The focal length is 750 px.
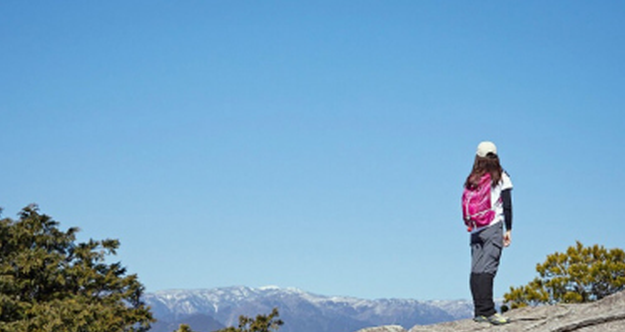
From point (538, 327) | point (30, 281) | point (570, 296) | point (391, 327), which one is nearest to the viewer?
point (538, 327)

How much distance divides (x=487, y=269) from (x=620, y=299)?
1746mm

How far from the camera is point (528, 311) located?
36.1 ft

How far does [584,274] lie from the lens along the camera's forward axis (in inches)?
960

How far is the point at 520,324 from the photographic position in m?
9.68

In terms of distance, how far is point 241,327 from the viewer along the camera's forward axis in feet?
111

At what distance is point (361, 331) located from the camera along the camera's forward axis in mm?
10679

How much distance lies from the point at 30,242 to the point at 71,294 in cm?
422

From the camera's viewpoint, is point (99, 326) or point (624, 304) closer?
point (624, 304)

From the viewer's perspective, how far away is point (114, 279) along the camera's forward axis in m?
32.4

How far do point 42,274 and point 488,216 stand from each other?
23.7 metres

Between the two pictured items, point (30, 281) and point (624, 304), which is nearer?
point (624, 304)

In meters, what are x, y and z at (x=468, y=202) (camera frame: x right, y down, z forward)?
(2.16, 0.51, 10.32)

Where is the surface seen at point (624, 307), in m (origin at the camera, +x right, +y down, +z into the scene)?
(3.73, 1.70, 8.87)

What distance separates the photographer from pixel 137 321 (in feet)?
101

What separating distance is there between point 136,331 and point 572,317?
2536 cm

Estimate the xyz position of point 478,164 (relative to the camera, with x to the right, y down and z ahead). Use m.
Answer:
(2.28, -0.02, 10.21)

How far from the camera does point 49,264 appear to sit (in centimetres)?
3005

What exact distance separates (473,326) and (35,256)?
76.2 ft

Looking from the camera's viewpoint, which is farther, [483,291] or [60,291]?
[60,291]

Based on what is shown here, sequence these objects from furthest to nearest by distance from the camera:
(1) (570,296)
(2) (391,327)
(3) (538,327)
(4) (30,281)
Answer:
(4) (30,281) > (1) (570,296) > (2) (391,327) > (3) (538,327)

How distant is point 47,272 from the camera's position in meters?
29.8

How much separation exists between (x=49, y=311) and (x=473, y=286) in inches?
703
